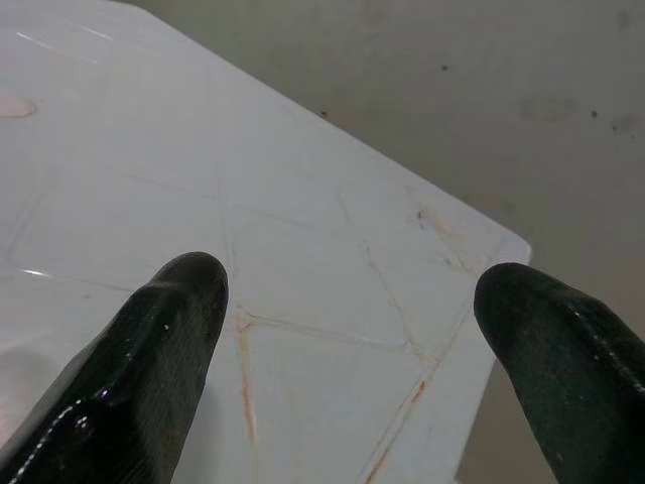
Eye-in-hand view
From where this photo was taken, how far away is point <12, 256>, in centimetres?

20.6 cm

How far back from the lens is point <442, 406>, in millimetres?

229 mm

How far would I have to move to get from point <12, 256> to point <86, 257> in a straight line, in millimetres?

32 mm

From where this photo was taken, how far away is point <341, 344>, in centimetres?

23.8 cm

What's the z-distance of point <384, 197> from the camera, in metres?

0.441 m

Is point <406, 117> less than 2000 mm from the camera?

yes

